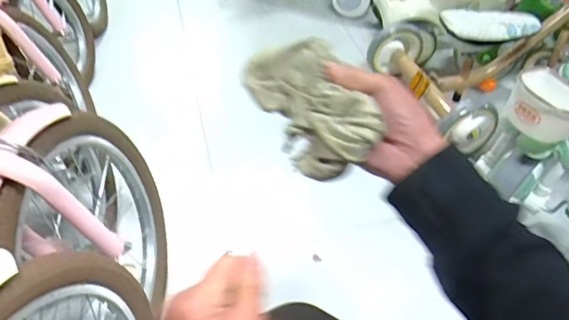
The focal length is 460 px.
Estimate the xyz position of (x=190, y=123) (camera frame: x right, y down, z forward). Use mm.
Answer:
(-270, -105, 1335)

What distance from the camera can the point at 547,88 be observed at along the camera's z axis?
34.16 inches

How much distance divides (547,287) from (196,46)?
1468 millimetres

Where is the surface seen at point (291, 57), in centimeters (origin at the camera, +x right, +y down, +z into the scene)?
(0.6, -8.9, 40.1)

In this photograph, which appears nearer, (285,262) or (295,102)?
(295,102)

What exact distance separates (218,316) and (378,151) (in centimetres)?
17.5

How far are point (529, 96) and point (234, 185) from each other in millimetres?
641

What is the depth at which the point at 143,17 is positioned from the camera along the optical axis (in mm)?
1787

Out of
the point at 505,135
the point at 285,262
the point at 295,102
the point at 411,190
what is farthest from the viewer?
the point at 285,262

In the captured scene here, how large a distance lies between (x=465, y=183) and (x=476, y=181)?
1.2 centimetres

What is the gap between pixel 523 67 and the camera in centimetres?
137.3

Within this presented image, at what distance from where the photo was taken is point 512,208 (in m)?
0.35

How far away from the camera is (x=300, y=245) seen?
1016 millimetres

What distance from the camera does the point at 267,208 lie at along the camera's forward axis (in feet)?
3.40

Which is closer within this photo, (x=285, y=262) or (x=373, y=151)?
(x=373, y=151)

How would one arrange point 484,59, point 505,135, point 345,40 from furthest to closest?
point 345,40 > point 484,59 > point 505,135

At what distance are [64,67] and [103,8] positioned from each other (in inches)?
22.02

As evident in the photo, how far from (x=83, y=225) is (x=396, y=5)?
129.6 cm

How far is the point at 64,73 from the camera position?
1.18 meters

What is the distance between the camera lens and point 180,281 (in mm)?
1093

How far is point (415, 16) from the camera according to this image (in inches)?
56.58

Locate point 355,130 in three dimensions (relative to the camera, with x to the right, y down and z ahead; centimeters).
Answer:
(5.4, -2.2, 35.2)

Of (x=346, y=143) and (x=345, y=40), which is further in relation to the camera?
(x=345, y=40)
